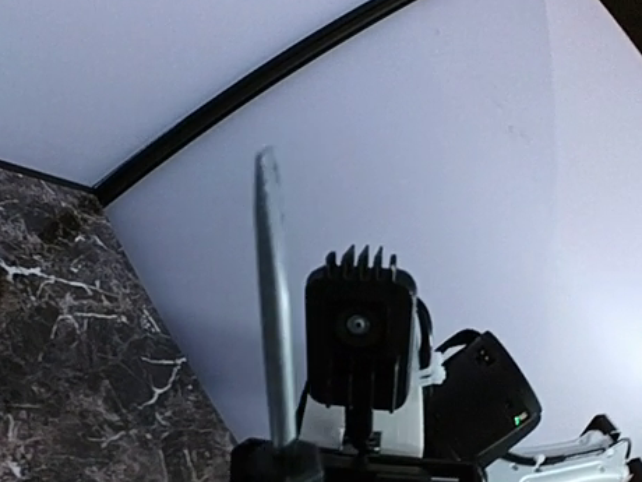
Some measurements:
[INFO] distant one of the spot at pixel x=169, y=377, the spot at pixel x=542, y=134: the spot at pixel x=542, y=134
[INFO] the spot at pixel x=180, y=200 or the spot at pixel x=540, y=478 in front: the spot at pixel x=540, y=478
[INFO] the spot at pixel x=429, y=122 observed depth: 73.6 cm
